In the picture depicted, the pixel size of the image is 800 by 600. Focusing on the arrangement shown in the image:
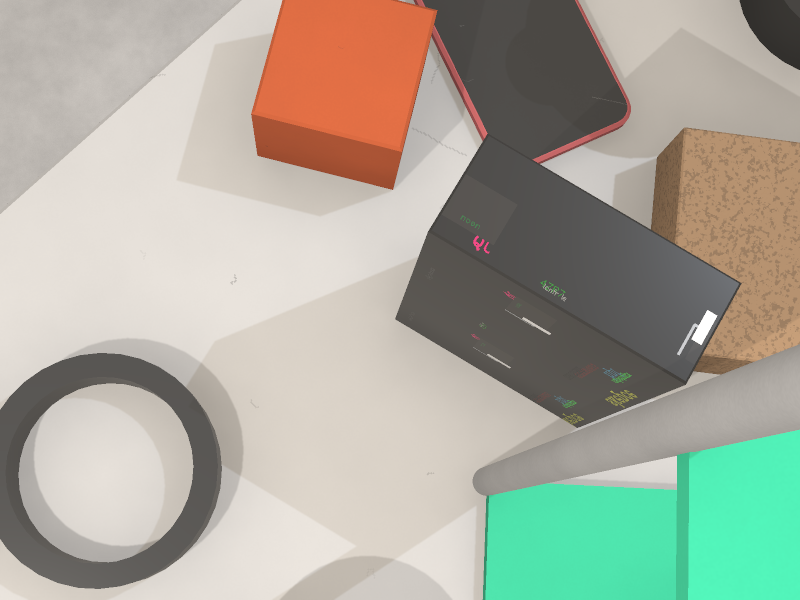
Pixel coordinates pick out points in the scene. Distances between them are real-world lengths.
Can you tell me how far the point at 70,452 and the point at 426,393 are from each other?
0.155 meters

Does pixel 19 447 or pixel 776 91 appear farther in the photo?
pixel 776 91

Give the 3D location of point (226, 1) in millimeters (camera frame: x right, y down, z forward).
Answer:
(-194, -334, 1471)

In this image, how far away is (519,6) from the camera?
60.2cm

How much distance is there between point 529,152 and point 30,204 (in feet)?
0.731

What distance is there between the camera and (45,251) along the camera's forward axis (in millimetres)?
577

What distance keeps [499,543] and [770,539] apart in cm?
30.6

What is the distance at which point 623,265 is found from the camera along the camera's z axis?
1.356 feet

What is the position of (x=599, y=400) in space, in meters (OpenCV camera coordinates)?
(0.076, 0.038, 0.500)

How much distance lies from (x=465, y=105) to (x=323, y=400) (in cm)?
14.9

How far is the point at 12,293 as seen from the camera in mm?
573

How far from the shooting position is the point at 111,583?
1.742 ft

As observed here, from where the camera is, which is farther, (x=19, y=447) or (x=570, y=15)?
(x=570, y=15)

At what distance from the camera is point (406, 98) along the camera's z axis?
534 mm

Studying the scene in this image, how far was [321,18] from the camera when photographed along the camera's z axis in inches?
21.17

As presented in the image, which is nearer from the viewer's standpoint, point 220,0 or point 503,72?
point 503,72

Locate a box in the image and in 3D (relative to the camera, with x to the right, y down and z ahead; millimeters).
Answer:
(560,291), at (50, -3, 411)

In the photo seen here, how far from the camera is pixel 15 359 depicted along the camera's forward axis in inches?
22.36
